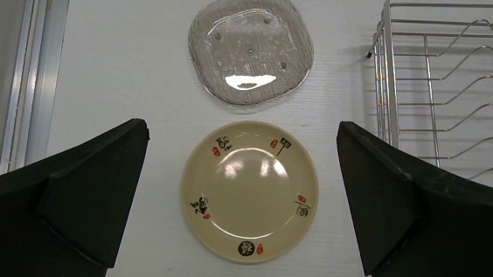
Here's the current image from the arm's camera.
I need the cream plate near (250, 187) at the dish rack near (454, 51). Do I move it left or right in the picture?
right
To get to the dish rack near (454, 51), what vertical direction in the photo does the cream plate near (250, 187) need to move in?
up
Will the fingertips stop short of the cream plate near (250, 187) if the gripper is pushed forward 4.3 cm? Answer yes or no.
yes
